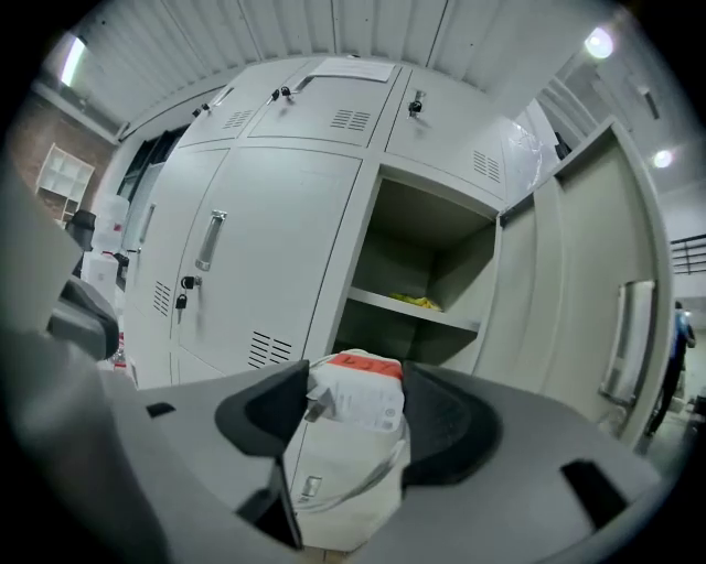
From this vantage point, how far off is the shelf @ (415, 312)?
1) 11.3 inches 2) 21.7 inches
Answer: 1) 11.3 inches
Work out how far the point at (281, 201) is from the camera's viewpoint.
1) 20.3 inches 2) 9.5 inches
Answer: 2) 9.5 inches
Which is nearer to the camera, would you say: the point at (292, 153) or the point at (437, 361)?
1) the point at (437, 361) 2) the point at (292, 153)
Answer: 2) the point at (292, 153)
